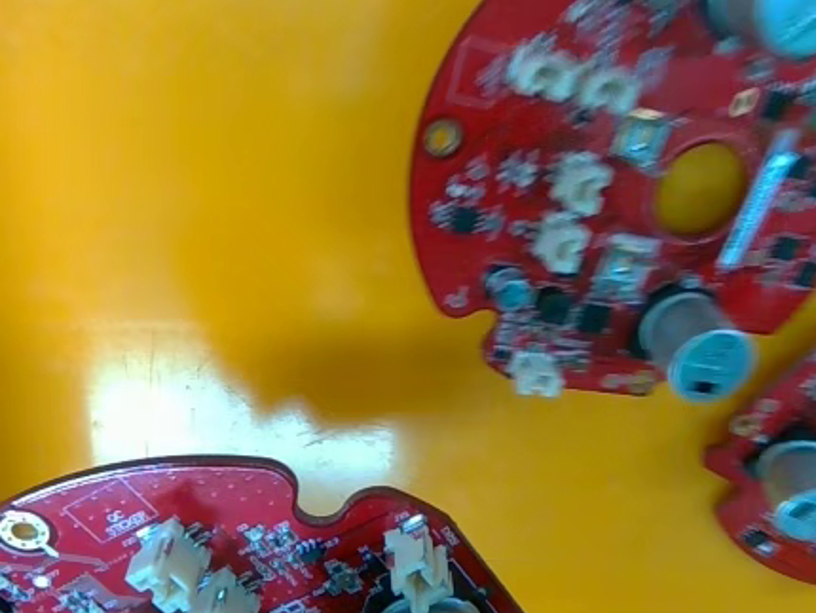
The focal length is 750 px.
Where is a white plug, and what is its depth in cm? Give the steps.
Location: (564, 245)
Edge pixels: (550, 270), (571, 215)
Size in the image = sqrt((571 - 550)**2 + (270 - 215)**2) = 59 px
Real size ~ 1.0 cm
Depth = focal length * real size / size in the image = 750 * 1.0 / 59 = 12.7 cm
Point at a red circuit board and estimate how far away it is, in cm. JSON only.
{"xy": [484, 202], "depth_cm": 13.1}
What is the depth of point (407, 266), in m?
0.15
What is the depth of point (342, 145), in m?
0.14
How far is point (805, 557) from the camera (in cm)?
18.3
